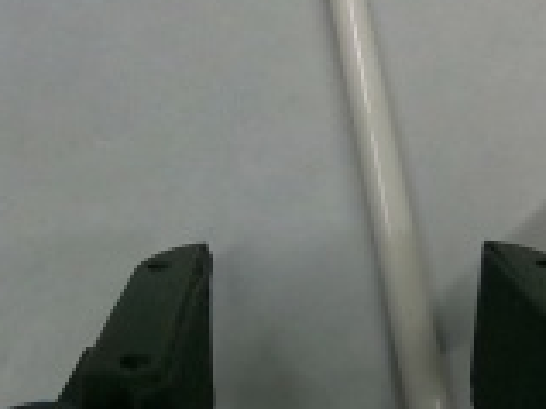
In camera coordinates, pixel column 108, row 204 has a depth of 115 mm.
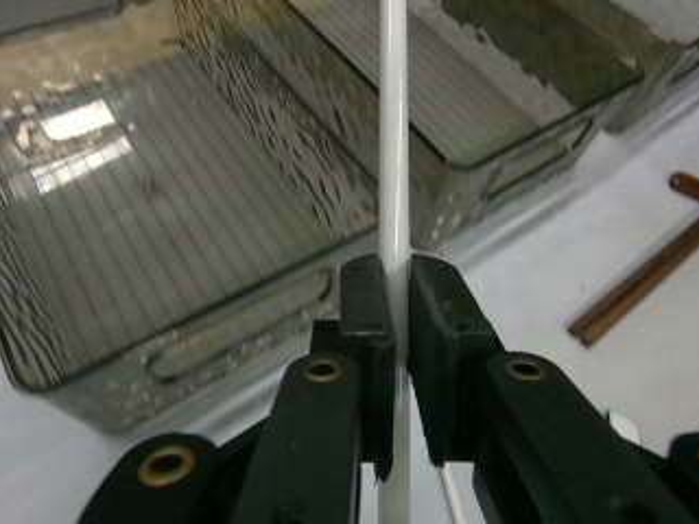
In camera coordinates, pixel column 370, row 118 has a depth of 257 mm.
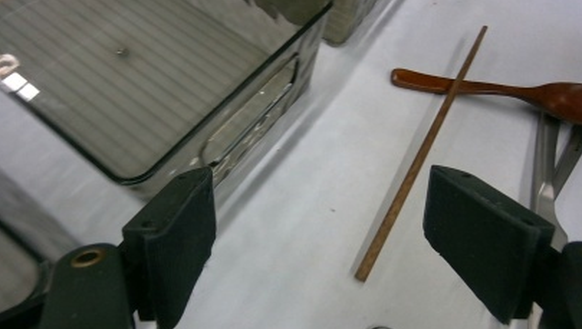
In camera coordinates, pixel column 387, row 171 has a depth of 224 mm.
